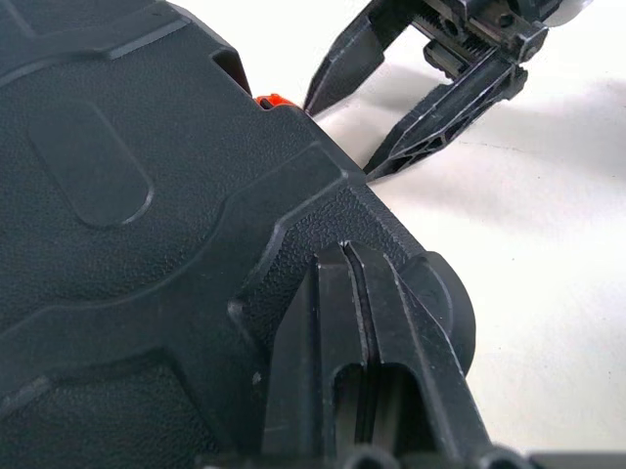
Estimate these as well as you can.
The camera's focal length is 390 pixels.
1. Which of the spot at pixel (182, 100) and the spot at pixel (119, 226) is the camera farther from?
spot at pixel (182, 100)
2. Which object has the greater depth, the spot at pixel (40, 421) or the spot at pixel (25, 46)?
spot at pixel (25, 46)
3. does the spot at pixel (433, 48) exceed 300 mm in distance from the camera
no
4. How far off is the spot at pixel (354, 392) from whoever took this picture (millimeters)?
60
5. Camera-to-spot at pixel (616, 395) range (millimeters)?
134
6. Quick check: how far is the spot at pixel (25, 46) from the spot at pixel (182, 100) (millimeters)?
60
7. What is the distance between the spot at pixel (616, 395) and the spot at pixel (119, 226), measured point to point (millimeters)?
174
